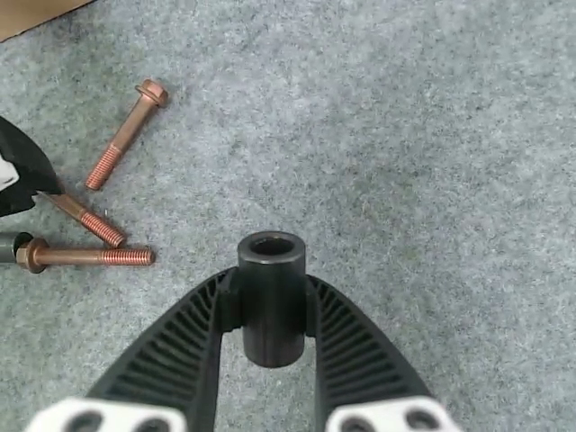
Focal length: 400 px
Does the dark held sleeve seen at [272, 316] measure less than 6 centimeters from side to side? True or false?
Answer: true
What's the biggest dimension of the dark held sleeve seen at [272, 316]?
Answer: 4.2 centimeters
